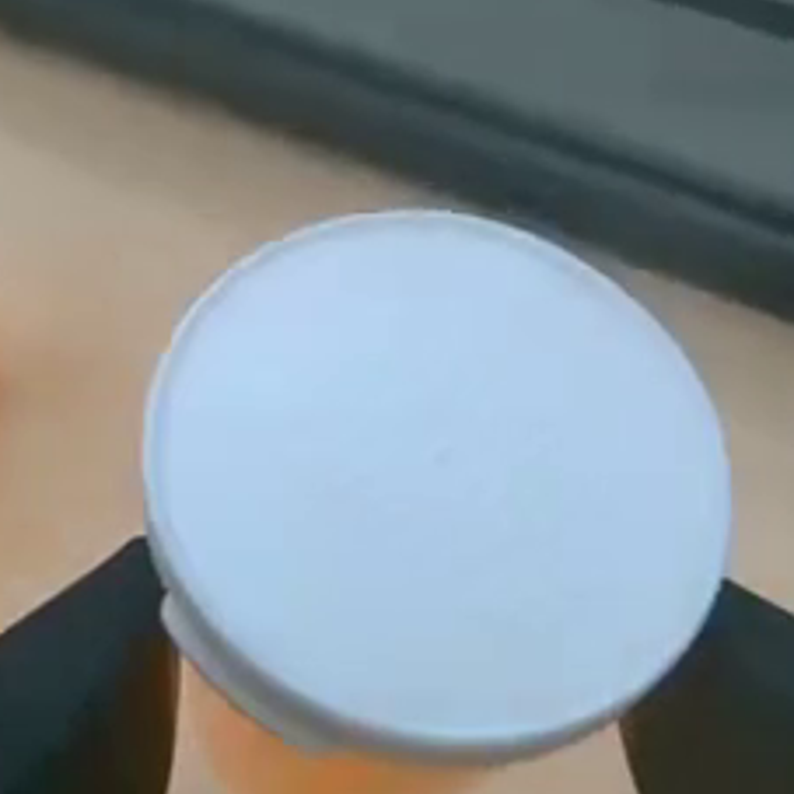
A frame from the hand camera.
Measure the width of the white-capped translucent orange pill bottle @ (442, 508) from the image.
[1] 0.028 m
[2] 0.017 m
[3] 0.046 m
3

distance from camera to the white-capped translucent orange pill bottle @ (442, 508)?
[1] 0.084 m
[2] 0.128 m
1

